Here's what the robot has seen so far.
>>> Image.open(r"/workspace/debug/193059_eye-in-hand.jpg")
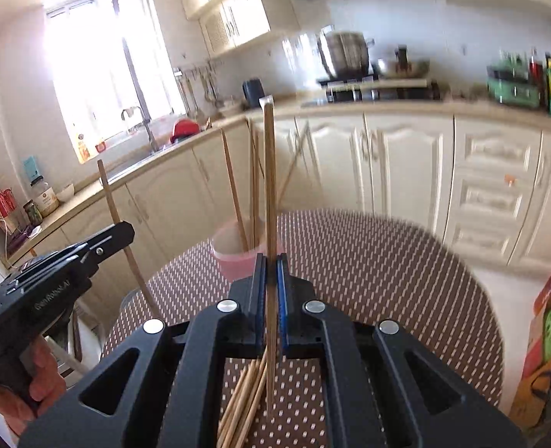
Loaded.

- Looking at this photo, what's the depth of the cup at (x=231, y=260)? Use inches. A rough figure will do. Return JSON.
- {"answer_in": 10}
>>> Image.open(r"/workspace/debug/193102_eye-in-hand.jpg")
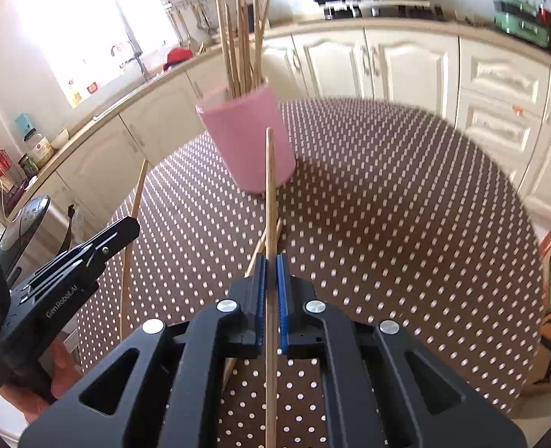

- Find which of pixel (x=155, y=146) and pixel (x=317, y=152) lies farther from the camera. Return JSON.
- {"answer": "pixel (x=155, y=146)"}
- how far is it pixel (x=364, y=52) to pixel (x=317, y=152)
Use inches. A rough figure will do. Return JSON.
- {"answer_in": 34}
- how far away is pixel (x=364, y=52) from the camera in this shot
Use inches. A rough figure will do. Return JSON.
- {"answer_in": 30}
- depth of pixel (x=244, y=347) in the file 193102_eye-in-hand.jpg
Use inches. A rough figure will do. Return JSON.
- {"answer_in": 3}
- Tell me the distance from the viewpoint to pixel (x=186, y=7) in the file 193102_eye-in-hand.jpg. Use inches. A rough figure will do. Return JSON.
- {"answer_in": 46}
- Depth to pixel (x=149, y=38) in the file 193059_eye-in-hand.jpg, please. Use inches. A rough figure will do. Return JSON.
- {"answer_in": 51}
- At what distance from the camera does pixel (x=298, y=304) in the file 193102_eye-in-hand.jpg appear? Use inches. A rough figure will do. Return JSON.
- {"answer_in": 3}
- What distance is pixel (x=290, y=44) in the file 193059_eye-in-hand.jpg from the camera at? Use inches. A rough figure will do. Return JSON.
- {"answer_in": 57}
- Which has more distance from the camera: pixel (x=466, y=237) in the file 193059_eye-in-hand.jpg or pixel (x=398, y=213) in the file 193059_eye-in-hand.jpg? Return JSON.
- {"answer": "pixel (x=398, y=213) in the file 193059_eye-in-hand.jpg"}
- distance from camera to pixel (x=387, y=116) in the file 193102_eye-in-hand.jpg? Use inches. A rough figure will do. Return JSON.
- {"answer_in": 11}
